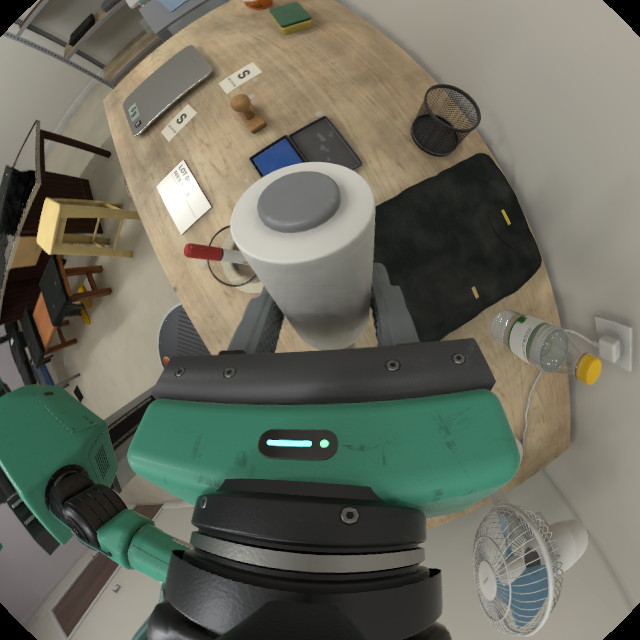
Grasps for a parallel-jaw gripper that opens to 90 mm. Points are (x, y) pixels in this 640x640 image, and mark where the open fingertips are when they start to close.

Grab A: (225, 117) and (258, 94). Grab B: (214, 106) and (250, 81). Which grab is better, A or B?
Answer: A

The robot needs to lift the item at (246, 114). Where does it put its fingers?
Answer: [[231, 117], [258, 100]]

